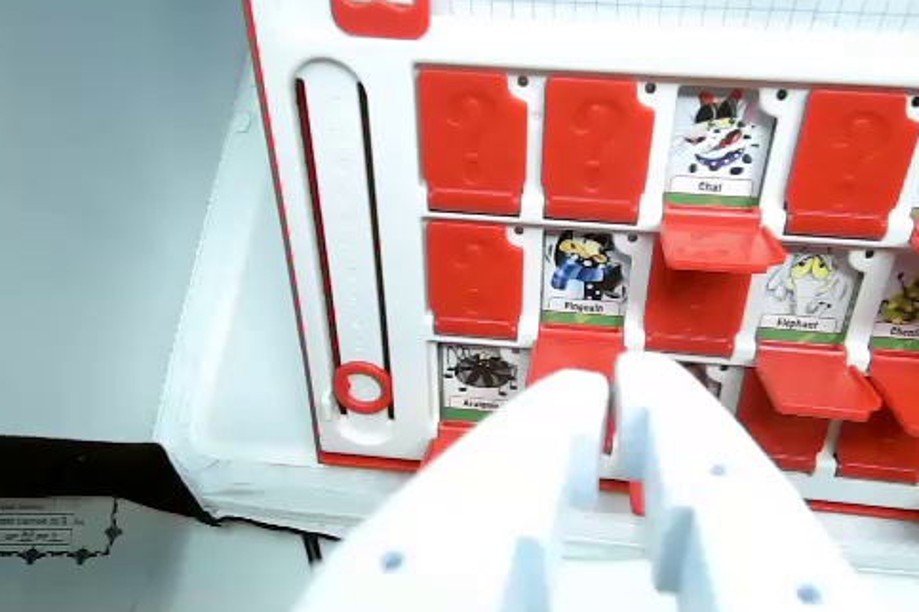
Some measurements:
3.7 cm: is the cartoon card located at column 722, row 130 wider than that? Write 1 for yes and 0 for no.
0
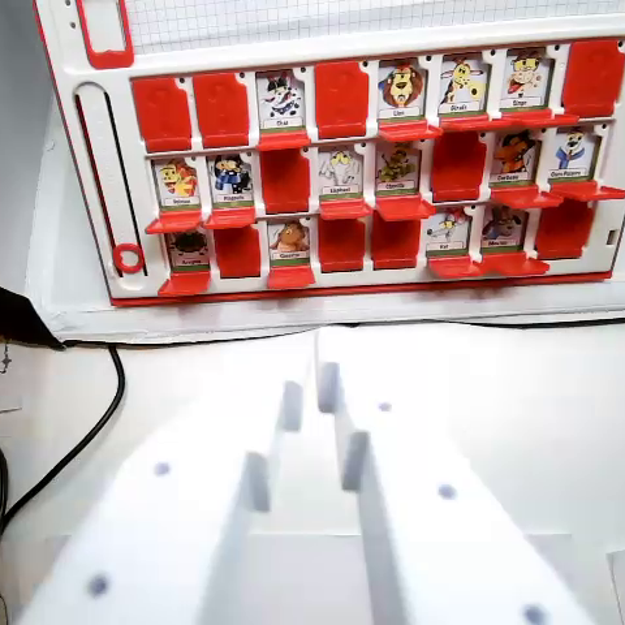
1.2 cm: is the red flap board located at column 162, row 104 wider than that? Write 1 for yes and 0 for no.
1
